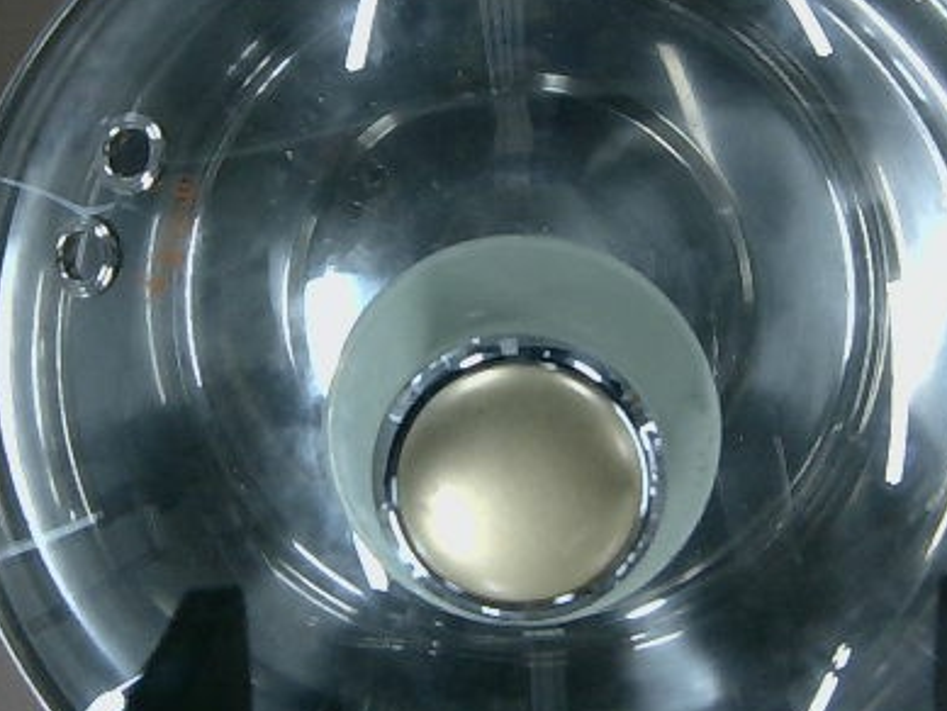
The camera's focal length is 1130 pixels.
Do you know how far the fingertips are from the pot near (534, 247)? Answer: Approximately 2.3 inches
